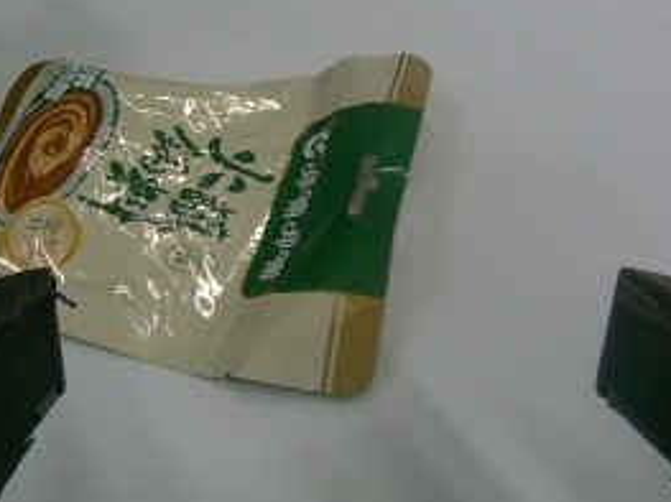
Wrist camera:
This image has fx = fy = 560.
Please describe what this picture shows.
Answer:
A glossy beige packet with a green section, Chinese characters and a picture of a swirled brown substance lies on a pale surface, with two dark gripper jaws visible at the left and right edges.
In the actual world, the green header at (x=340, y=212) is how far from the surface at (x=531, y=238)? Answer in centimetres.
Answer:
6.2
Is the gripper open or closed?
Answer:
The gripper is open.
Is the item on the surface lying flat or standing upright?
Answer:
It is lying flat.
